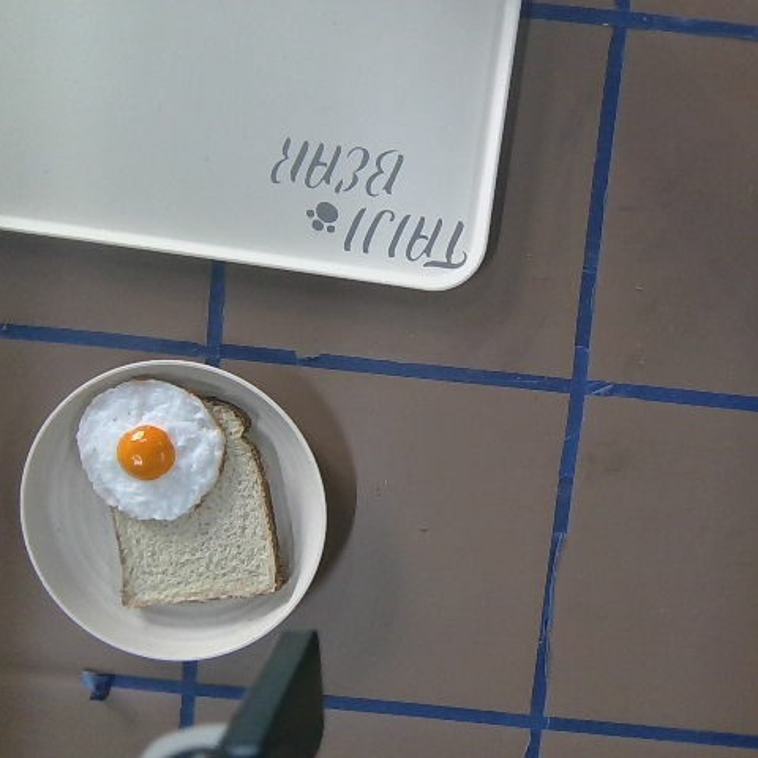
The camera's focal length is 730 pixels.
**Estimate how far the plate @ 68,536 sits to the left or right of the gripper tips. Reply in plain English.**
28.9 cm to the left, more or less.

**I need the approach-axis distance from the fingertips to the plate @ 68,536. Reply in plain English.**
Something like 31.8 cm.

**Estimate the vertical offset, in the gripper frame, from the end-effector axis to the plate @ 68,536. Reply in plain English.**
Shift 8.2 cm down.

